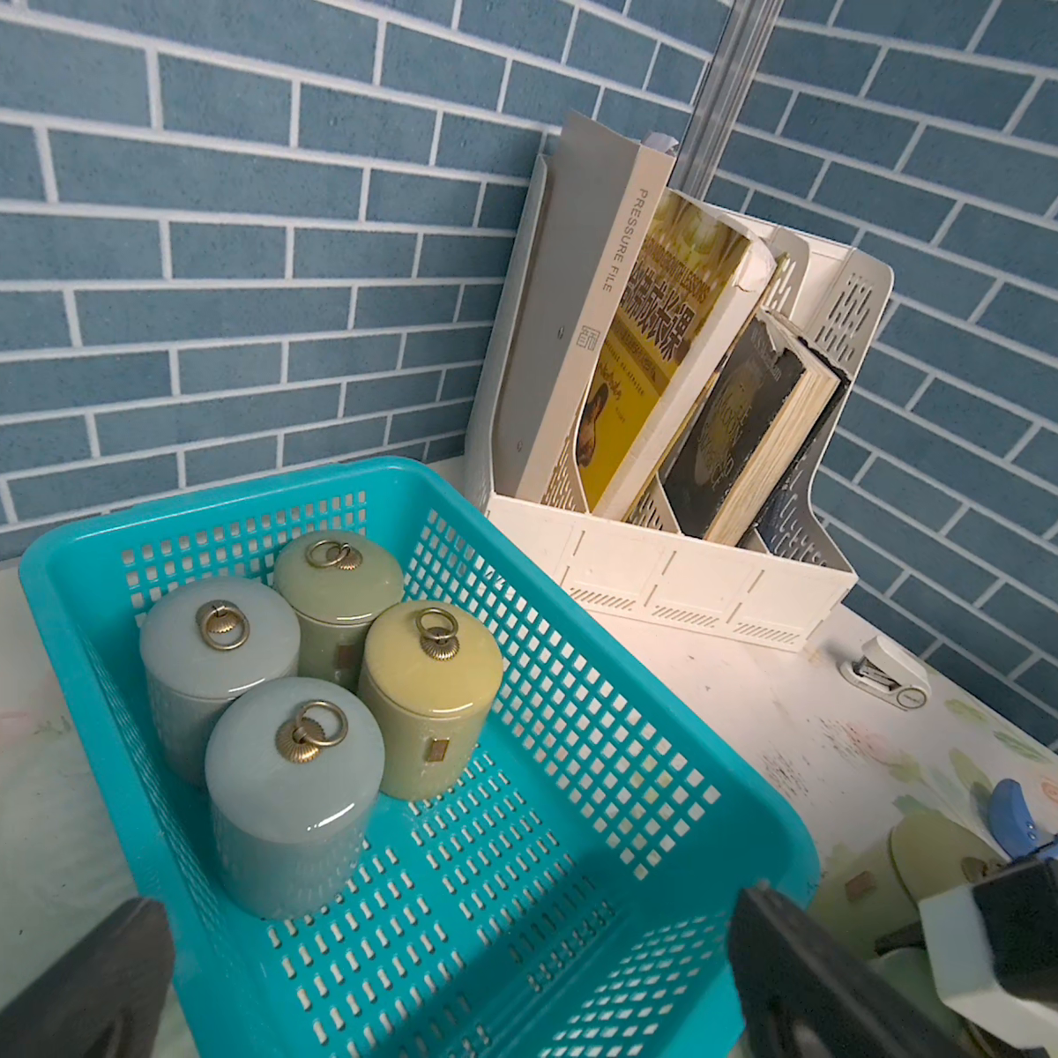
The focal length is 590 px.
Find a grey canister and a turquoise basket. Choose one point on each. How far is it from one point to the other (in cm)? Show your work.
Grey canister: at (218, 637), depth ≈ 30.3 cm
Turquoise basket: at (524, 927), depth ≈ 32.6 cm
Difference across the image ≈ 22.1 cm
Depth difference = 32.6 − 30.3 = 2.3 cm
Distance = √(difference across the image² + depth difference²) = √(22.1² + 2.3²) = 22.2 cm
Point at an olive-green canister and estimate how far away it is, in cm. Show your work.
Pixel: (336, 570)
Opposite edges: (274, 577), (369, 624)
Size in the image = √((369 − 274)² + (624 − 577)²) = 106 px
True size ≈ 6.3 cm
Depth = focal length × true size ÷ size in the image = 590 × 6.3 ÷ 106 = 35.1 cm
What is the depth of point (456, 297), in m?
0.572
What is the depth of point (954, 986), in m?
0.206
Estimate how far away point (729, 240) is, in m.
0.440
